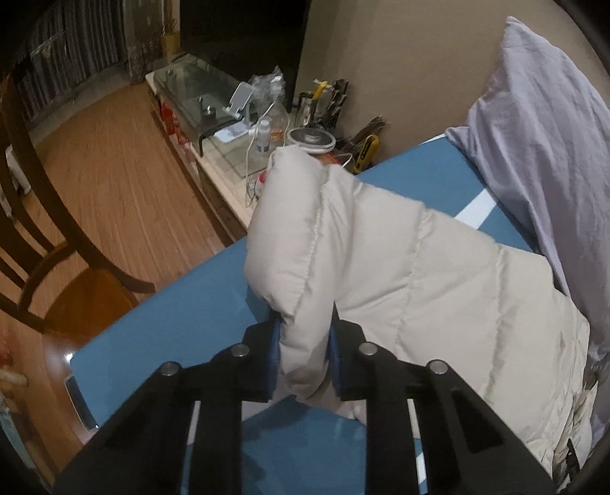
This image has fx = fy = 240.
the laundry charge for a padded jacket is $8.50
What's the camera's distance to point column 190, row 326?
About 12.9cm.

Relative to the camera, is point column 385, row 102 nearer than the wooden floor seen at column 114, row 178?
Yes.

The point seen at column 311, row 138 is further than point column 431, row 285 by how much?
About 44.7cm.

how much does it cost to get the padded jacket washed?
$8.50

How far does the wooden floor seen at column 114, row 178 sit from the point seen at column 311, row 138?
About 126.6cm.

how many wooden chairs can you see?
there's one wooden chair.

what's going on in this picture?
a black gripper is holding a puffy off-white padded item over a blue surface, with a cluttered cabinet, a wooden chair and a wood floor behind it.

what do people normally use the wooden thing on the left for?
sitting on

